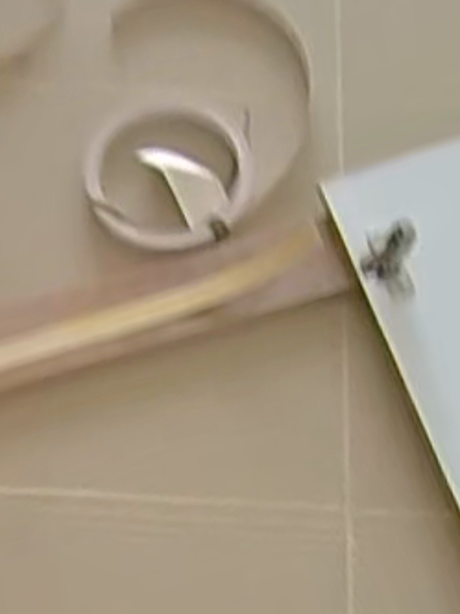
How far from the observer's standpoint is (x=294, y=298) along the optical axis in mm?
1013

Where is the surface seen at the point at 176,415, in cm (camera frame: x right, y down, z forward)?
(-4.9, 9.6, 99.1)

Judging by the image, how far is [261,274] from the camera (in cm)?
100.5

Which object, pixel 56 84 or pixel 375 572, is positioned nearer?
pixel 375 572

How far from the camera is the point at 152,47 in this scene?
1125 mm

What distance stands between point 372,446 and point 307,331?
4.55 inches

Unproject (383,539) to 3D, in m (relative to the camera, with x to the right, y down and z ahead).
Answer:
(0.131, 0.198, 0.979)

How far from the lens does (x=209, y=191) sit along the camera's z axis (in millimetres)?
1042

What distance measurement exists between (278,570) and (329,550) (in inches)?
1.88

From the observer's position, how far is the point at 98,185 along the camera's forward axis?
1.036 metres

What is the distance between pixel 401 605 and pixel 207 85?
52.8 cm

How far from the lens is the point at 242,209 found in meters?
1.073

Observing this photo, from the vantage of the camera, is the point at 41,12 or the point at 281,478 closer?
the point at 281,478

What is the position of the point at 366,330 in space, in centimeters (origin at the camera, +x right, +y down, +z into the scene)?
(12.5, 2.0, 102.1)

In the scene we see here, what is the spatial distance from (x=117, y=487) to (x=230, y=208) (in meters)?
0.279

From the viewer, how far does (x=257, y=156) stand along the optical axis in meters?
1.091

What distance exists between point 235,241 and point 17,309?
0.216m

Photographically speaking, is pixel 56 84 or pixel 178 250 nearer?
pixel 178 250

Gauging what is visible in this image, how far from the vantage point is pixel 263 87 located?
1.105m

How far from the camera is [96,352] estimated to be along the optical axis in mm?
992

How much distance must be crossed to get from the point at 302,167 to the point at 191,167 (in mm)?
113
